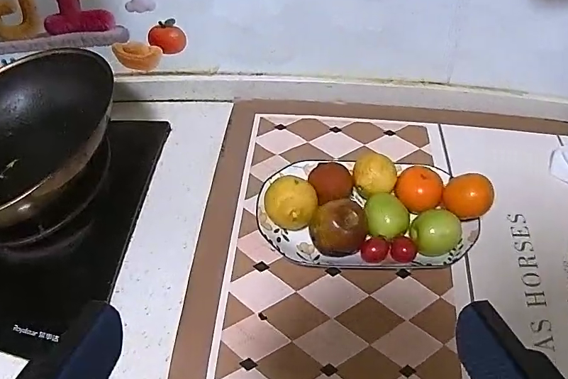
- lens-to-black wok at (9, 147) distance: 55.6 centimeters
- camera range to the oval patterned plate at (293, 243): 51.6 centimeters
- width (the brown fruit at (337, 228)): 6.2 centimeters
